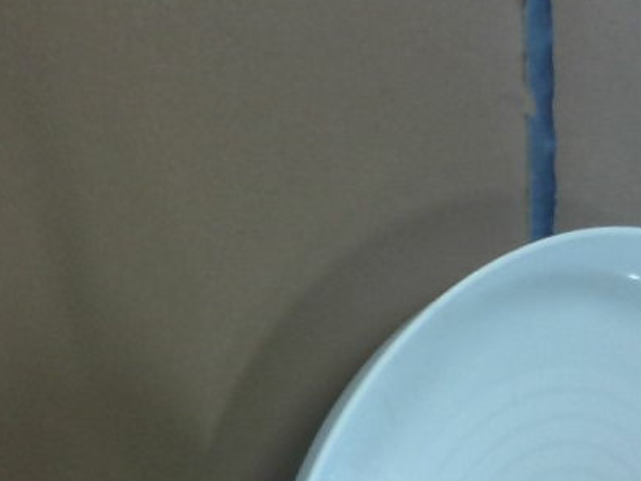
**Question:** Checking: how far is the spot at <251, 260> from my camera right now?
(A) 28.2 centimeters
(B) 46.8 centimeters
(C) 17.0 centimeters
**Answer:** C

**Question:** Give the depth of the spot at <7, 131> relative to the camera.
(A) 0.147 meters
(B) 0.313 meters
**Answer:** A

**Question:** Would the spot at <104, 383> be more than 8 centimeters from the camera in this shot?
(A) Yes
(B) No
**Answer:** A

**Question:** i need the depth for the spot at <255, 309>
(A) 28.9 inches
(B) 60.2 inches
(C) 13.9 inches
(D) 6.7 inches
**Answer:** D

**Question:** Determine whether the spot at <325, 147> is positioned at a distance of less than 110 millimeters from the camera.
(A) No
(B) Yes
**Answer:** A

